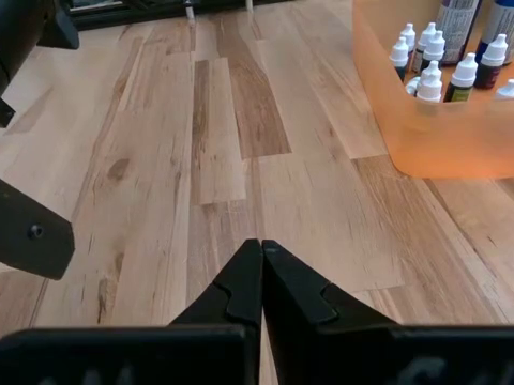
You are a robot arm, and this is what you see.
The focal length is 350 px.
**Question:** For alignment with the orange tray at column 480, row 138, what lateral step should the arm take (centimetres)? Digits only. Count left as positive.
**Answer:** -16.0

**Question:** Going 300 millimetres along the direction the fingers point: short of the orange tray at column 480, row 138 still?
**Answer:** Nope.

